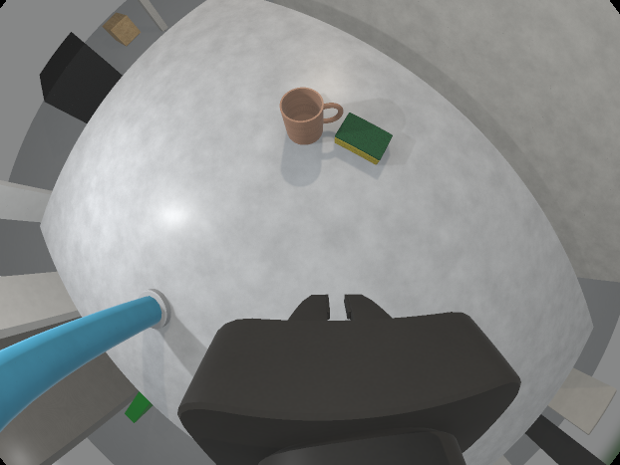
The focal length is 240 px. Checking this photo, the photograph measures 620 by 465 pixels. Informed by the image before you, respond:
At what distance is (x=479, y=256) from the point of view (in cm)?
41.5

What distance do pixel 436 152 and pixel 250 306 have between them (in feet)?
1.590

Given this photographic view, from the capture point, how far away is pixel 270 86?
445 millimetres

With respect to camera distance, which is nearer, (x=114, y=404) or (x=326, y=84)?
(x=326, y=84)

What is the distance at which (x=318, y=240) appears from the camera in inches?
16.88

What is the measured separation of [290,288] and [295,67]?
1.564 feet

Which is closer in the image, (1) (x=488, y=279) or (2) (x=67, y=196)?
(1) (x=488, y=279)

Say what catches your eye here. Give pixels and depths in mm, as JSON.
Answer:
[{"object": "mug", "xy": [304, 110], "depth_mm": 419}, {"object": "sponge", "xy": [363, 138], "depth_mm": 400}]

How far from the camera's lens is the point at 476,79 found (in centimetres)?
47.8

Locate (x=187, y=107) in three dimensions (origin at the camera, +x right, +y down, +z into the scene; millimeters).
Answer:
(-286, -295, 452)

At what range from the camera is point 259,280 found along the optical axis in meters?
0.430

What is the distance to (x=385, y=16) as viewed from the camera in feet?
1.640

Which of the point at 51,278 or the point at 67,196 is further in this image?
the point at 51,278

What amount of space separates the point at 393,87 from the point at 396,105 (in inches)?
1.97

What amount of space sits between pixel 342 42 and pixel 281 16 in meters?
0.202

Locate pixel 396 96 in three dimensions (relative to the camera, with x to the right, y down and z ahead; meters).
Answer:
(0.188, -0.297, 0.434)

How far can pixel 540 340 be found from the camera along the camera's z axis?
0.394 m

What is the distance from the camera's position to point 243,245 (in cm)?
43.4
